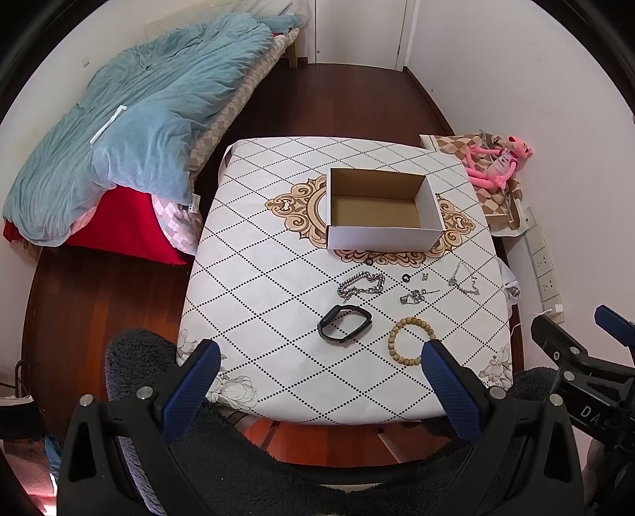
Give the 3D distance separating the empty white cardboard box near <384, 235> and the table near <278, 278>.
Answer:
approx. 17.3 centimetres
Give the 3D distance separating the black wristband near <344, 322> and point <196, 324>.
Answer:
approx. 23.0 centimetres
Give the 3D distance separating the pink plush toy near <496, 163> and the blue quilt near <139, 119>.
Answer:
approx. 114.6 centimetres
Give the 3D distance separating point <224, 318> and point <113, 224>.
Answer:
approx. 53.9 centimetres
Give the 3D distance separating point <442, 333> and point <401, 322>.
Answer:
approx. 7.6 centimetres
Give the 3D distance separating point <284, 294> and point <296, 259>.
Answer:
approx. 6.1 centimetres
